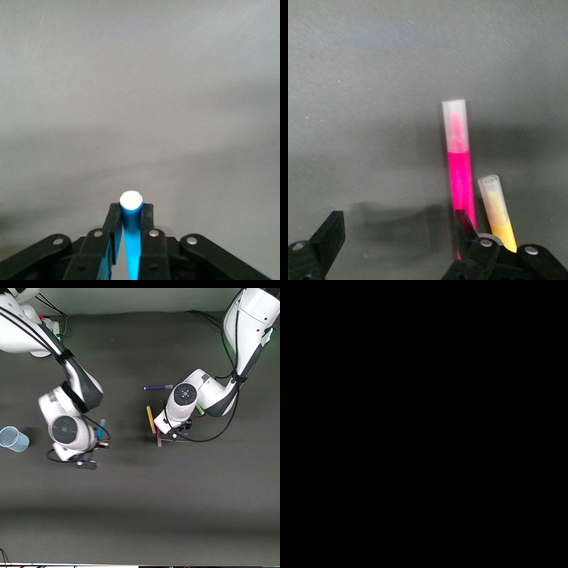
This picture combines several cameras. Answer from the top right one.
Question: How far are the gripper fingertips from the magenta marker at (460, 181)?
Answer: 55 mm

